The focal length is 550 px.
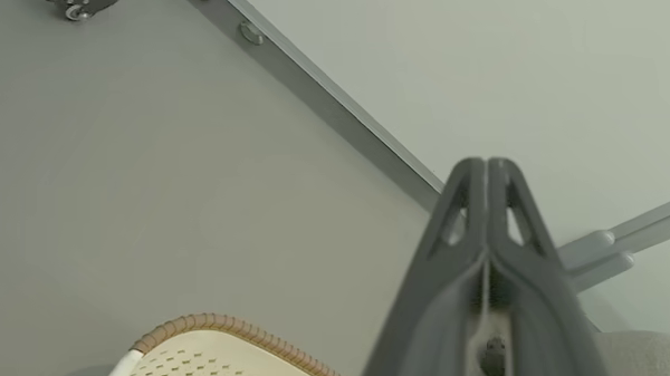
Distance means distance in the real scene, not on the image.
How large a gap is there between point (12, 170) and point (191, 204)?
165mm

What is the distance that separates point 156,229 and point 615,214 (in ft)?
2.115

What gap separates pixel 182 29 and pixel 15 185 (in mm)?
298

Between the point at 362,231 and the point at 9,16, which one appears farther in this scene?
the point at 362,231

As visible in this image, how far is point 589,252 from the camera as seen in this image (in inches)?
33.81

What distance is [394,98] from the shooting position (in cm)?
77.3

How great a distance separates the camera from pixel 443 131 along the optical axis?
78.8 centimetres

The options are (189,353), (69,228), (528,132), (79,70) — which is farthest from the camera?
(528,132)

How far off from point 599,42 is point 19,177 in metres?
0.630

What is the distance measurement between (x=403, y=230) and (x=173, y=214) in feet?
1.182

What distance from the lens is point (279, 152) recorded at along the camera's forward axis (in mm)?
775

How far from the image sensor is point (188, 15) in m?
0.777

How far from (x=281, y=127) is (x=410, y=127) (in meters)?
0.180

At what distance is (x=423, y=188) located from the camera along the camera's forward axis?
935mm

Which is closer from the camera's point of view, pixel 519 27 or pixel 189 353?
pixel 189 353

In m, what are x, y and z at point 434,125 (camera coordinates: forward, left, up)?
(0.786, -0.144, 0.090)

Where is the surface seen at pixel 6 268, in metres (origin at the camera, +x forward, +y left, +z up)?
(0.524, 0.265, -0.065)

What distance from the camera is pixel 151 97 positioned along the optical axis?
0.683m

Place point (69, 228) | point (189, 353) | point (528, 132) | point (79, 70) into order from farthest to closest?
point (528, 132) → point (79, 70) → point (69, 228) → point (189, 353)

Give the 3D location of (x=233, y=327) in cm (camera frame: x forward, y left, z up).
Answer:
(44.5, 7.2, -10.3)

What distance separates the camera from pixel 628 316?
0.963m

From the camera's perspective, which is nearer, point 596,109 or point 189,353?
point 189,353

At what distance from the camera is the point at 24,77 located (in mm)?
601
